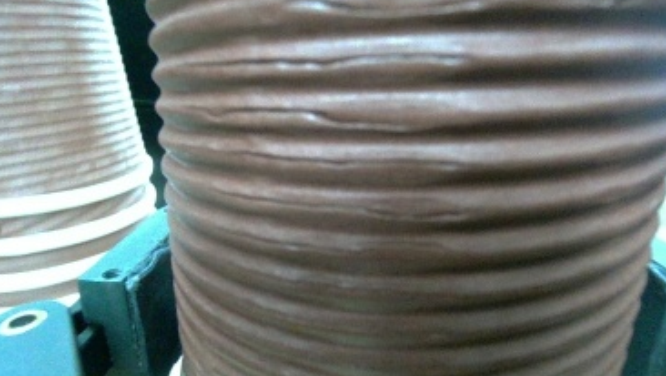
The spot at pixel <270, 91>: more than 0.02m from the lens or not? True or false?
True.
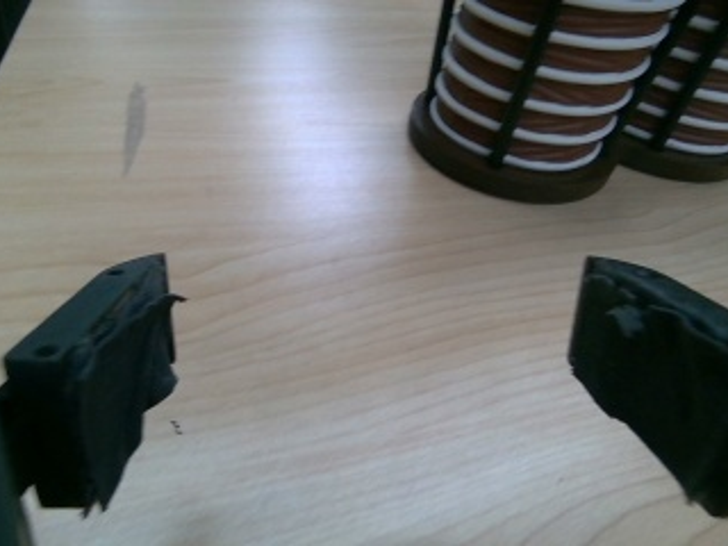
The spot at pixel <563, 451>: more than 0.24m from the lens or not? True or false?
False.
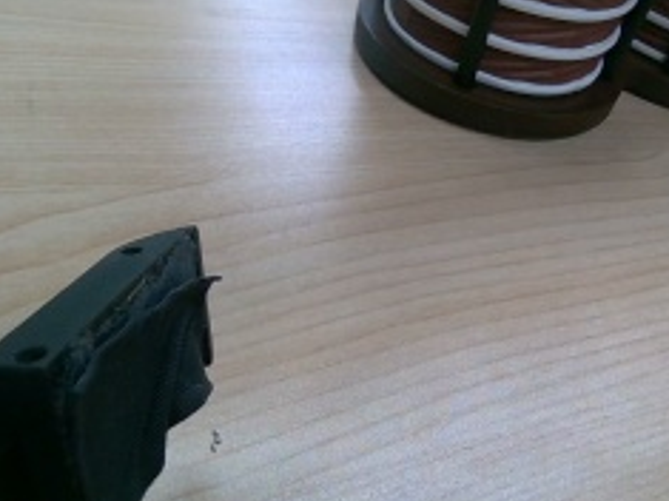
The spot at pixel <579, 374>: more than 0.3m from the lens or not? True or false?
False.
